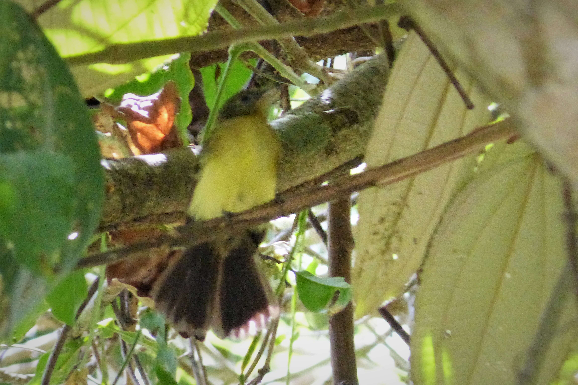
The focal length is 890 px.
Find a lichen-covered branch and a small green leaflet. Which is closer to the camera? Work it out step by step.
Lichen-covered branch: pixel (297, 131), depth ≈ 46.7 cm
Small green leaflet: pixel (322, 292), depth ≈ 40.2 cm
Comparison: 40.2 < 46.7
Answer: small green leaflet
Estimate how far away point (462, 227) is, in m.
0.335
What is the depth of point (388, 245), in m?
0.339
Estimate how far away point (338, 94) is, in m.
0.467
